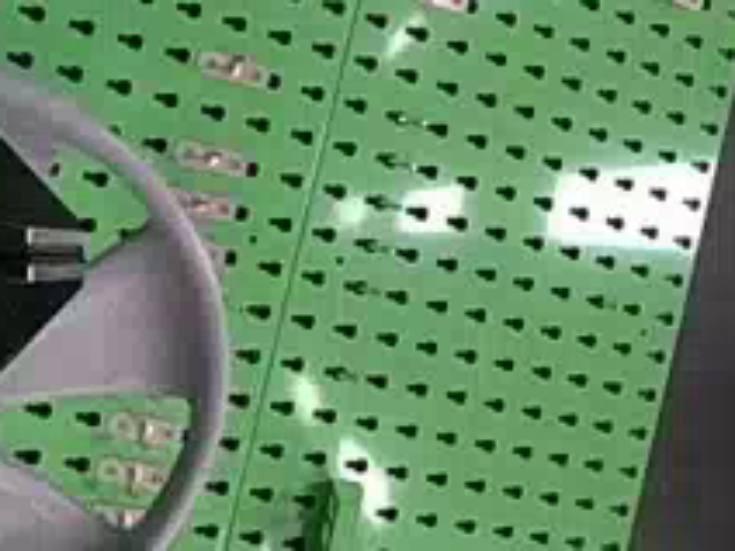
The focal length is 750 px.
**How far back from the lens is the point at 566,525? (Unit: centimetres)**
93.0 cm

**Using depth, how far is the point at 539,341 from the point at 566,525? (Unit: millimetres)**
234 mm

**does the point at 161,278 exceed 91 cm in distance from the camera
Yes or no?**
no

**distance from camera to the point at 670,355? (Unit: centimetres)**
94.5 cm

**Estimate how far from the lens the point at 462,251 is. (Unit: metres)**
0.877 m

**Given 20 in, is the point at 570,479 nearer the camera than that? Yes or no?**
no

